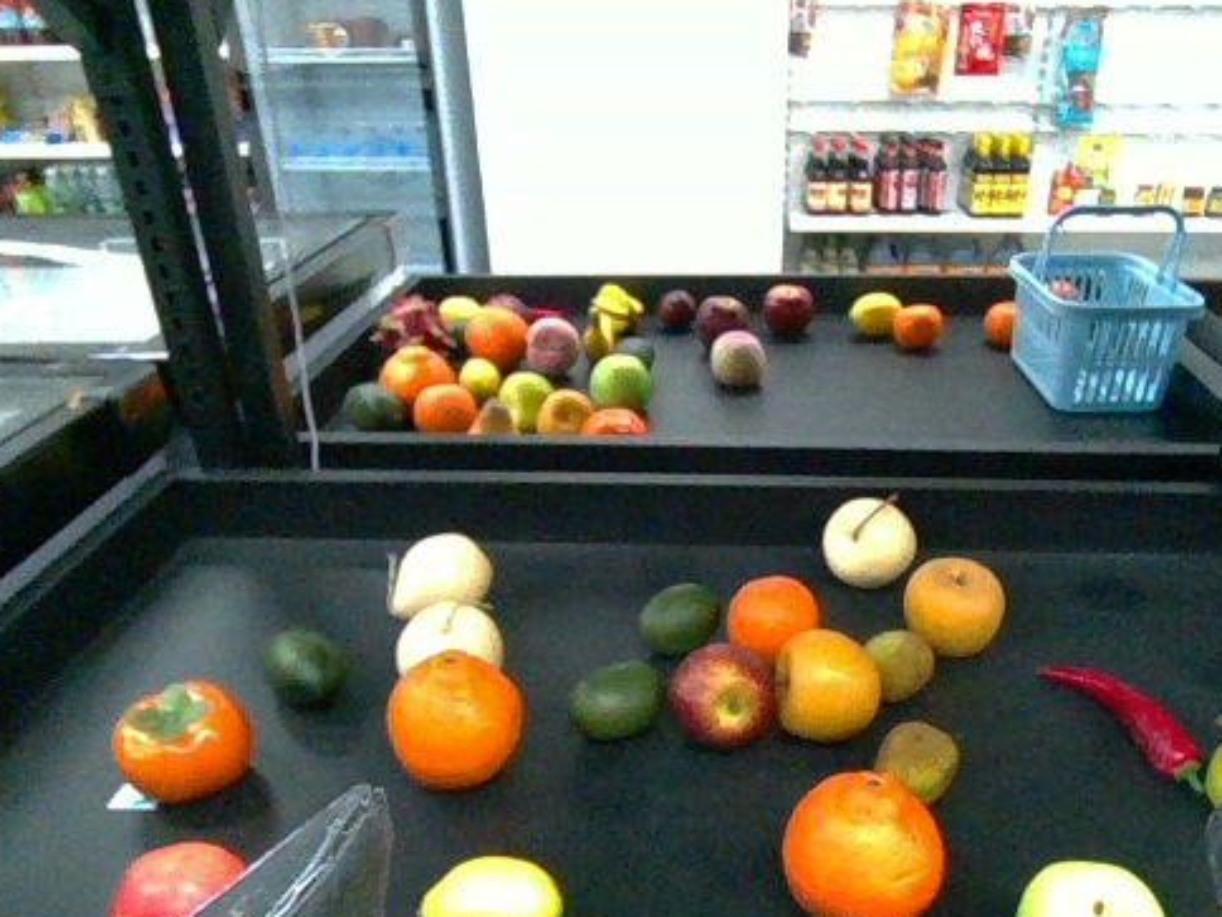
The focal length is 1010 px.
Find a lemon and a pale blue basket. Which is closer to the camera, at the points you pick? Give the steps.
Lemon: at (493, 905), depth ≈ 58.5 cm
Pale blue basket: at (1099, 349), depth ≈ 128.8 cm
Compare the depths: 58.5 < 128.8
Closer to the camera: lemon
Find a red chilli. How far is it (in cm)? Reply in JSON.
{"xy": [1160, 738], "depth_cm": 73.0}
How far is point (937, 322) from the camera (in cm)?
155.0
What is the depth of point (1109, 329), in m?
1.273
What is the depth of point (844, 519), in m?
0.960
